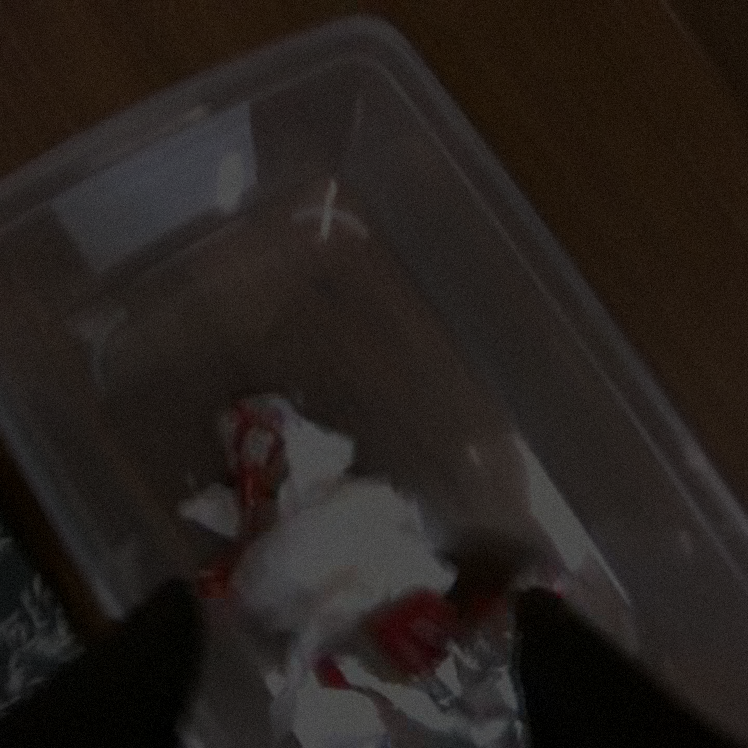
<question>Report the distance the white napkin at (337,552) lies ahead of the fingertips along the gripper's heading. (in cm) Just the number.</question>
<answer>13.0</answer>
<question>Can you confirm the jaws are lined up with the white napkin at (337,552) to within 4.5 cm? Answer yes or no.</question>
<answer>no</answer>
